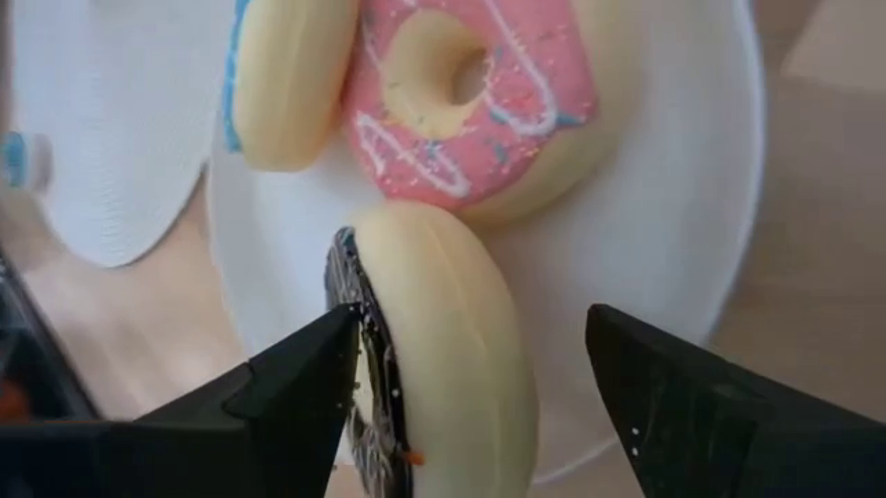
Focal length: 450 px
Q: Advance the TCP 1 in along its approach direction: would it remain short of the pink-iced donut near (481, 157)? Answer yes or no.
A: No
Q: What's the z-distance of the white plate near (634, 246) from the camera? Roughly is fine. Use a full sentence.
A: The camera is separated from the white plate near (634, 246) by 4 in.
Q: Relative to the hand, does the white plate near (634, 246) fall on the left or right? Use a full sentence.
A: The side of the gripper that the white plate near (634, 246) is on is the right.
